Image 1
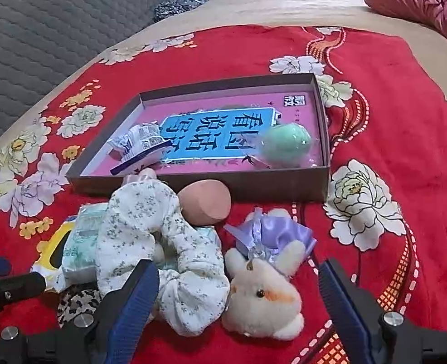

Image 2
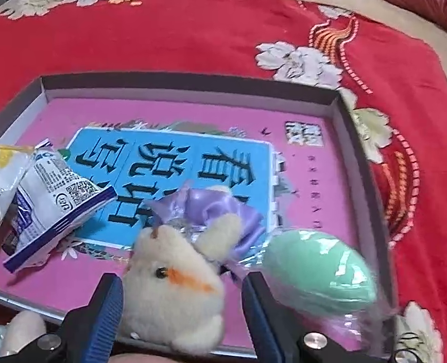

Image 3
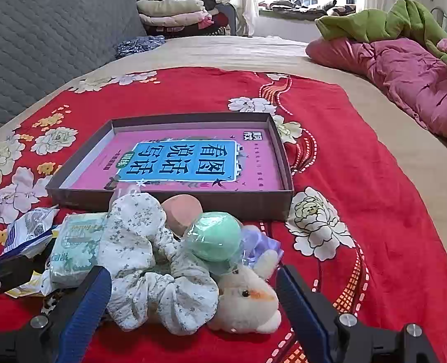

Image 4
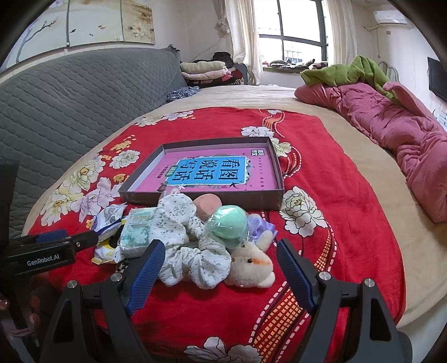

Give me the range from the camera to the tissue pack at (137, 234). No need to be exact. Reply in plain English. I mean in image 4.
The depth at the tissue pack at (137, 234) is 196 mm.

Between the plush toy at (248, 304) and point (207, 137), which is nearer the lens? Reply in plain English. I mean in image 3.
Of point (207, 137) and the plush toy at (248, 304), the shallower in depth is the plush toy at (248, 304).

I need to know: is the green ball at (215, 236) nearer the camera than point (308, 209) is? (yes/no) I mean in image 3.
yes

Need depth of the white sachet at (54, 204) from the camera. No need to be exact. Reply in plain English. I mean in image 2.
The camera is separated from the white sachet at (54, 204) by 157 mm.

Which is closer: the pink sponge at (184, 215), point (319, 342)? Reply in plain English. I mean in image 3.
In the depth comparison of the pink sponge at (184, 215) and point (319, 342), the closer one is point (319, 342).

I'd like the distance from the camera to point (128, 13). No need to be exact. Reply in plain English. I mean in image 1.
From where the picture was taken, point (128, 13) is about 1066 mm away.

